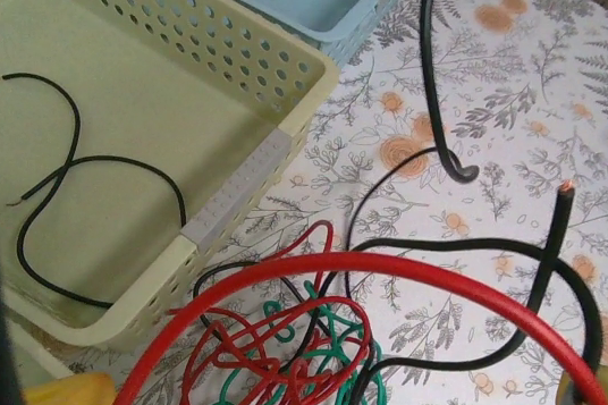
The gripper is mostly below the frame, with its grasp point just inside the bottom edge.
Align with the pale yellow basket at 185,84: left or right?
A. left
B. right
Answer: A
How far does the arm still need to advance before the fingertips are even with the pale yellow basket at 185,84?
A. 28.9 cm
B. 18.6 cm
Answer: A
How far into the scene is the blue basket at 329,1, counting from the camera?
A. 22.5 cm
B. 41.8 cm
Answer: B
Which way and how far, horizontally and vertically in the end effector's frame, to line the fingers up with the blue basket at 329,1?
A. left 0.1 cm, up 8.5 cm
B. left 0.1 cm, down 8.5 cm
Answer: A
